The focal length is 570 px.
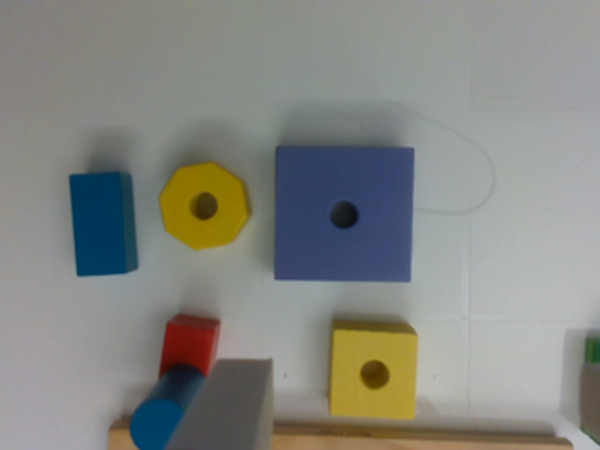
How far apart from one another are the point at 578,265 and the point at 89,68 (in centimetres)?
32.9

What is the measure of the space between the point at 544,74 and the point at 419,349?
0.618ft

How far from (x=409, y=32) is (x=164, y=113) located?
0.16 m

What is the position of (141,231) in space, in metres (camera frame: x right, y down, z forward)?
(-0.101, 0.005, 0.363)

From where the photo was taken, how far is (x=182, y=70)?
0.36 meters

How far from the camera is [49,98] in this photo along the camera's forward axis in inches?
14.25

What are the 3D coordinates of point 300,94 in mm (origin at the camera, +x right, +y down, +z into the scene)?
(0, -81, 360)

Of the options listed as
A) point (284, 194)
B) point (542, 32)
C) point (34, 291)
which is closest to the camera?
point (34, 291)

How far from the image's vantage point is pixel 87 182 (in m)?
0.34

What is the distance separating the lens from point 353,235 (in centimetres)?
33.4

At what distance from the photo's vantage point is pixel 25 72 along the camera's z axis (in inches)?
14.22

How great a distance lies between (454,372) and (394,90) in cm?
18.1

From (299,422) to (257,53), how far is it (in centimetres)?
23.4

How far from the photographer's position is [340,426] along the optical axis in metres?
0.36

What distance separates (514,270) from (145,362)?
36.3 cm

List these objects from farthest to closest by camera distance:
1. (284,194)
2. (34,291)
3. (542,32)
(542,32), (284,194), (34,291)

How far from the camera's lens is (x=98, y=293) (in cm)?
5.8

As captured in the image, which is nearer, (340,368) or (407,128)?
(340,368)

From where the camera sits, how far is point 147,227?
363 mm

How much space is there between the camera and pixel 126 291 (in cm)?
7.0

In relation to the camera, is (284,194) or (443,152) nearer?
(284,194)

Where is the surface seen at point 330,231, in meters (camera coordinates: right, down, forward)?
(0.017, 0.005, 0.334)

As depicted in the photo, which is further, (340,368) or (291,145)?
(291,145)
